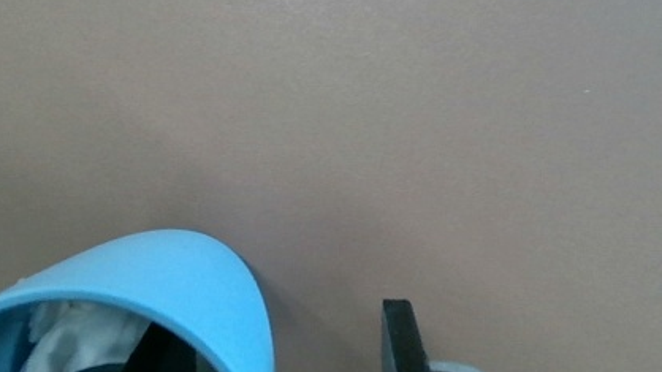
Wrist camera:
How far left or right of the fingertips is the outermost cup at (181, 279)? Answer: left by 2.2 cm
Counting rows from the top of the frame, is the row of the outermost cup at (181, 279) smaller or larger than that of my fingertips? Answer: smaller
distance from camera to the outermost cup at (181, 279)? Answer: 13.8 cm
